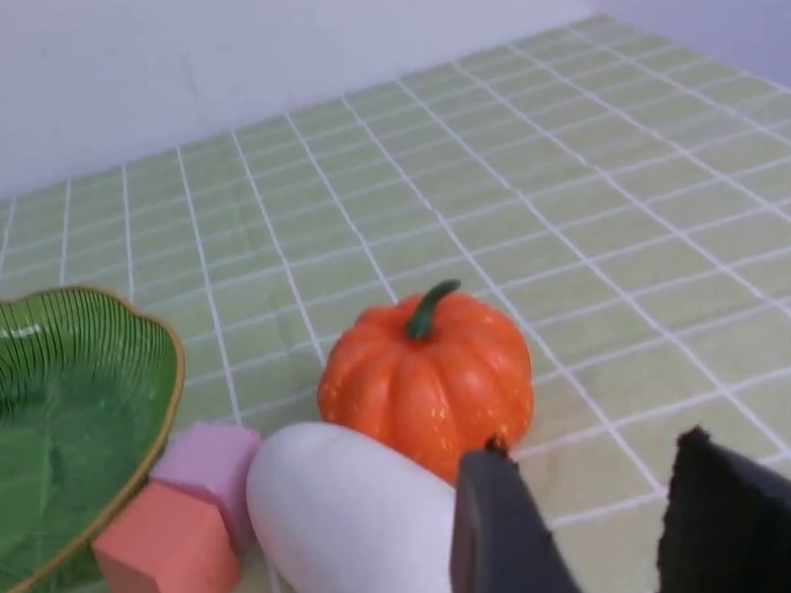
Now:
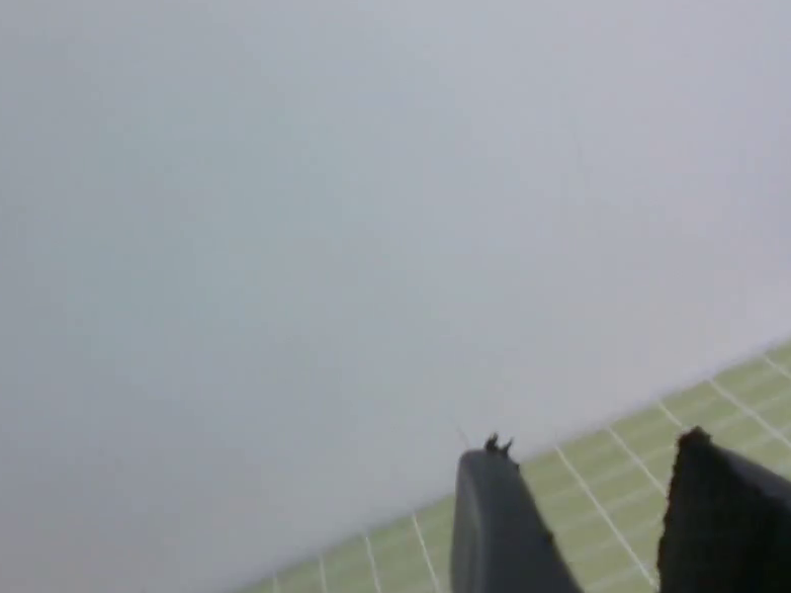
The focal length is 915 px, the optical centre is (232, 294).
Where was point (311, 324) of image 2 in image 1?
out of view
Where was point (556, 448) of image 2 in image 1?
[286, 110]
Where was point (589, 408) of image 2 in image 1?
[327, 71]
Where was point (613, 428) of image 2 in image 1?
[346, 96]
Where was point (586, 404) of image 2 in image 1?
[325, 65]
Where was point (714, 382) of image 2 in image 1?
[455, 64]
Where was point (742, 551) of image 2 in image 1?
on the gripper
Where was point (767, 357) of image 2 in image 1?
[511, 48]
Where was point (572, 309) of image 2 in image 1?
out of view
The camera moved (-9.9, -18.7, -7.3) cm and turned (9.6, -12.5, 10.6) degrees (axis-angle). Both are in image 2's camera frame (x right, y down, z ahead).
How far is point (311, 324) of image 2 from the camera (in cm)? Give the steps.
Same point in image 1: out of view, so can't triangulate
Depth by eye ≈ 78.1 cm
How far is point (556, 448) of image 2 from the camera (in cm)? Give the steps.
Same point in image 1: (286, 110)
Lens distortion: small
With the camera's turn undone = (286, 110) rotated by (-9.6, 12.5, -10.6) degrees = (467, 236)
Shift in y = 236 - 448 = -212 px
Pixels from centre = 236 - 294 = -58 px
Depth = (focal length × move down - pixels from centre × move ahead) / shift = (915 × (-18.7) - (-58) × (-7.3)) / (-212) = (-17110.5 - 423.4) / (-212) = -17533.9 / (-212) = 82.7 cm
